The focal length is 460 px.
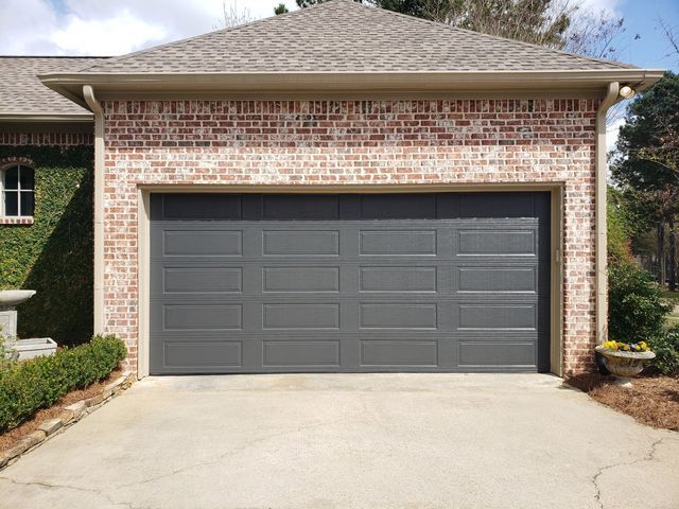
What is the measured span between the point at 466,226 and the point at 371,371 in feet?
8.36

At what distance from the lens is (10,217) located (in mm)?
7840

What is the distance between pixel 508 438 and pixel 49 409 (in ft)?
15.5

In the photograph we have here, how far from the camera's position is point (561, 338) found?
650cm

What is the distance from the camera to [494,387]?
619 centimetres

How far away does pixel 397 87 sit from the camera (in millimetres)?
6391

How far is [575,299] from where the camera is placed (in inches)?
254

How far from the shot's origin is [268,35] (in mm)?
7656

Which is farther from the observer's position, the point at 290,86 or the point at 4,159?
the point at 4,159

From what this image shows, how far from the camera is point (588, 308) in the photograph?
254 inches

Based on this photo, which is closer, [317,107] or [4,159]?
[317,107]

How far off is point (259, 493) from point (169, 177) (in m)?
4.54

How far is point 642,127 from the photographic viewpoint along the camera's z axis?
30.5 meters

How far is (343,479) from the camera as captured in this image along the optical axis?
12.0 feet

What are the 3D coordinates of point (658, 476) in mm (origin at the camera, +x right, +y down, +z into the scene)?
(2588, 1805, 3742)

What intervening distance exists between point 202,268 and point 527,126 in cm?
508

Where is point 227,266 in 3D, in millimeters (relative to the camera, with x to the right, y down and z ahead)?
(-1639, 179, 6750)

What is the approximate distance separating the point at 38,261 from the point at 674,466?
9.06 m

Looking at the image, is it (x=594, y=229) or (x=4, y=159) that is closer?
(x=594, y=229)

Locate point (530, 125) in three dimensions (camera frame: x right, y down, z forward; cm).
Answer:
(269, -181, 648)

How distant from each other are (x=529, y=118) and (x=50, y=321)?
27.2 ft
